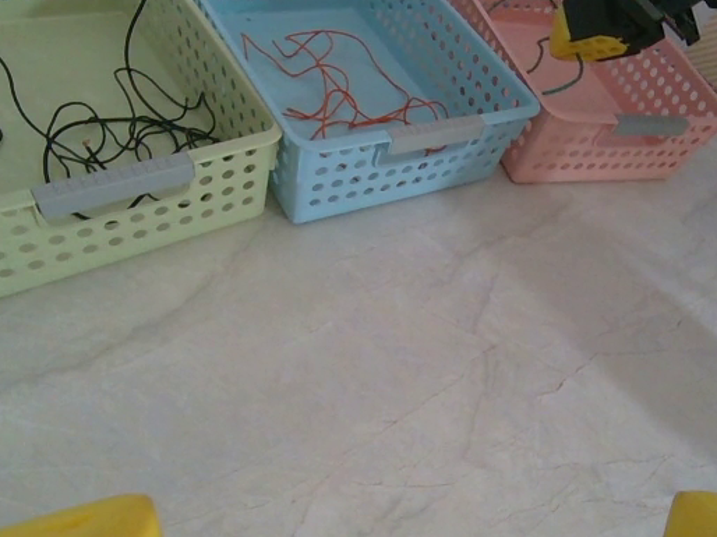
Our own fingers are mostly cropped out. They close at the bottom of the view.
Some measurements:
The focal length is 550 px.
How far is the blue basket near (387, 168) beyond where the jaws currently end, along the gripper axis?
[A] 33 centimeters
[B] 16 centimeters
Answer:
A
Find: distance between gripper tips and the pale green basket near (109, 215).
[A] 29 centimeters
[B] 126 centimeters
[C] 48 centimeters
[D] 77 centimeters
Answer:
A
